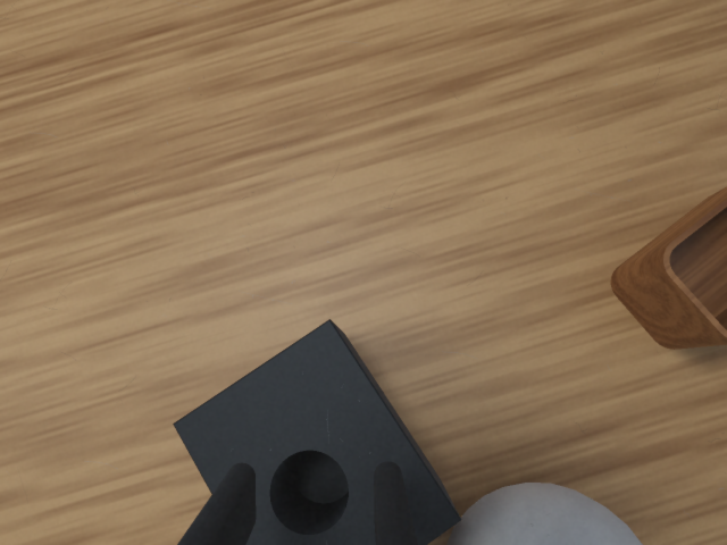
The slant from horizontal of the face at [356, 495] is 0°.
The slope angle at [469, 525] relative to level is 82°.
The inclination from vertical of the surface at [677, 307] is 0°.
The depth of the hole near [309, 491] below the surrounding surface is 3.4 cm.
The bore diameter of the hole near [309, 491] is 2.2 cm.
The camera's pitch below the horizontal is 78°.
